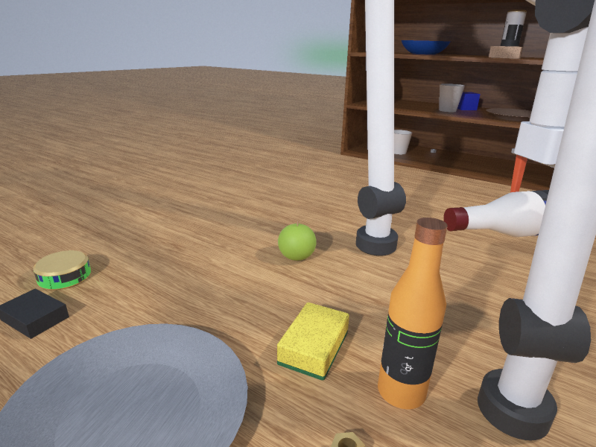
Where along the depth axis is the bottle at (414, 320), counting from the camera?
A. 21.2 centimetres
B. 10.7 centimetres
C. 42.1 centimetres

C

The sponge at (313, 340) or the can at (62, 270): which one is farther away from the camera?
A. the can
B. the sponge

A

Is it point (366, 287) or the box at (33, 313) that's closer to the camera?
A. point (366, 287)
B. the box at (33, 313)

B

